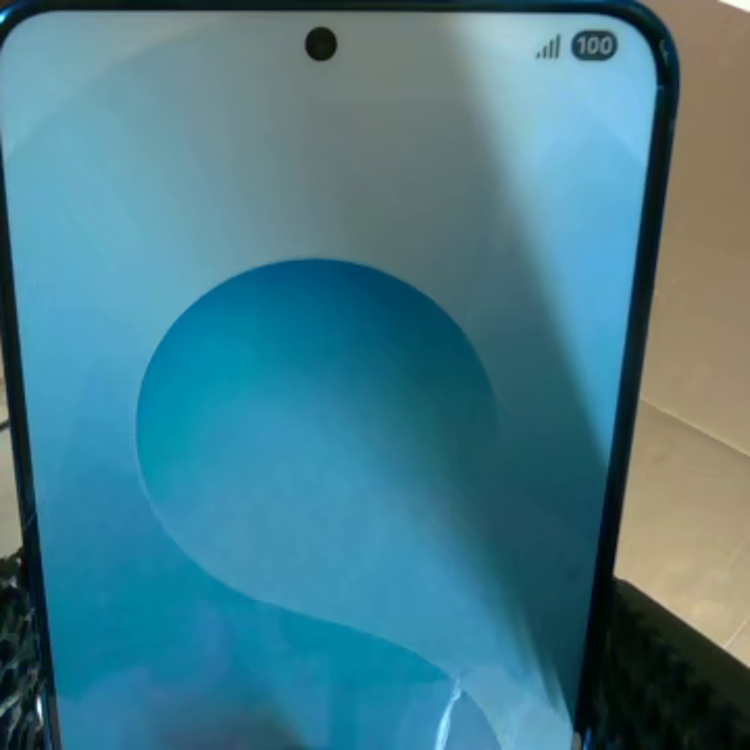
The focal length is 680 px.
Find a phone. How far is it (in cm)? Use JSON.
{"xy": [328, 190], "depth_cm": 7.6}
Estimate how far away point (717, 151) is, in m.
0.699
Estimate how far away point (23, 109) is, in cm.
7.4
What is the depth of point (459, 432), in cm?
8.3
